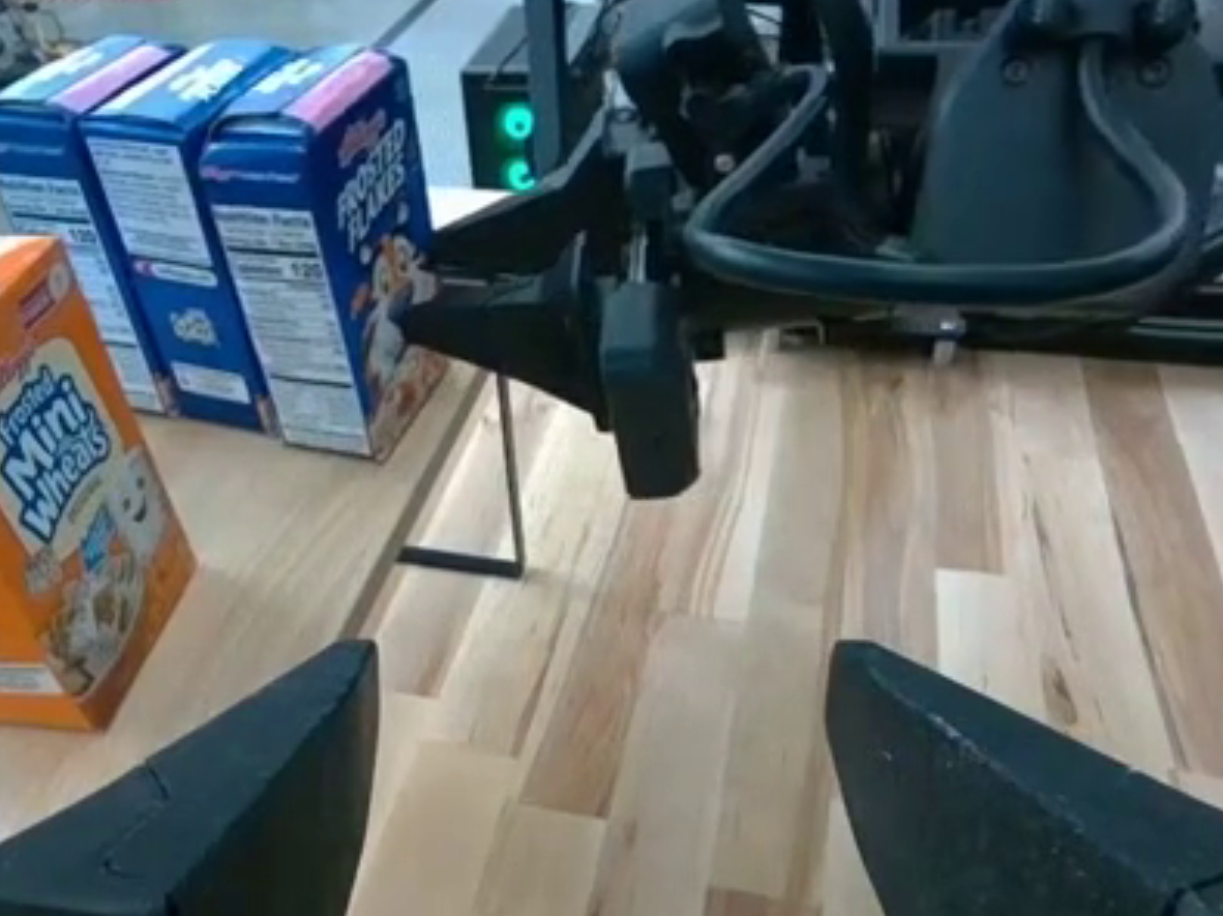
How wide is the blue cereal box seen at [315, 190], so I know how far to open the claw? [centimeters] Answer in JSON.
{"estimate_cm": 7.1}
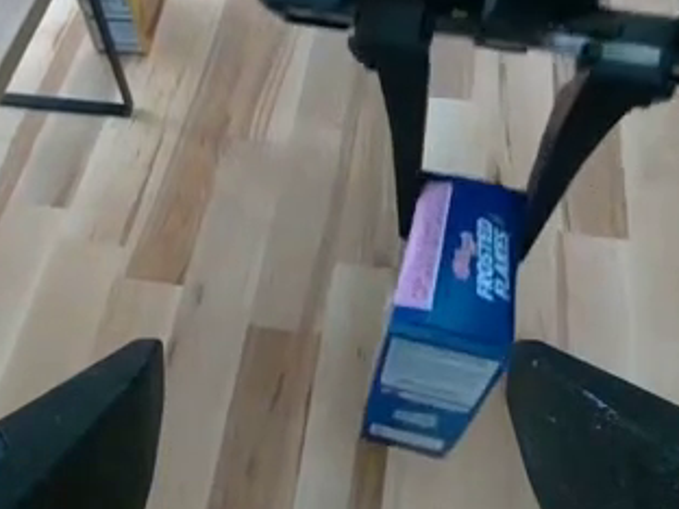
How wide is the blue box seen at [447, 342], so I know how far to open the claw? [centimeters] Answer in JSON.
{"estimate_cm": 4.1}
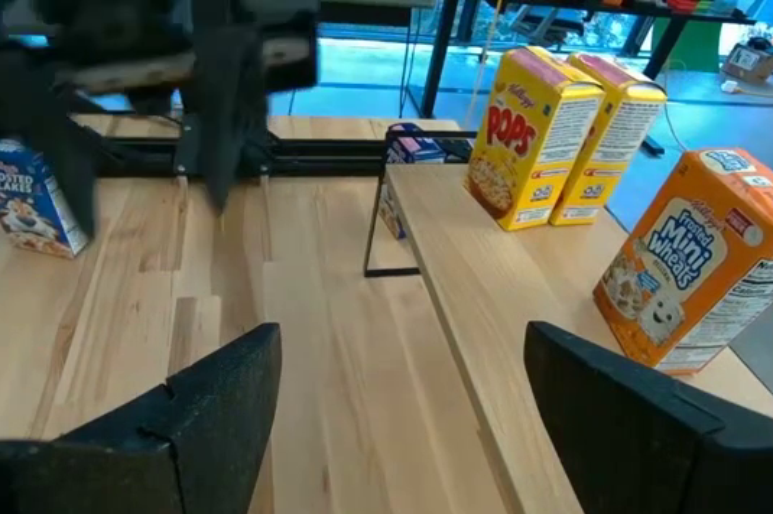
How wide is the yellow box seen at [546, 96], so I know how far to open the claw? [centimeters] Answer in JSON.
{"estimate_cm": 7.6}
